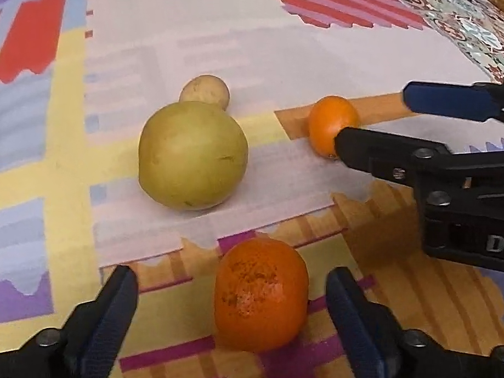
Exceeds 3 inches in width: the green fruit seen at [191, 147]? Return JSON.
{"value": false}
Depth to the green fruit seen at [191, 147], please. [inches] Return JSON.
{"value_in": 5.1}
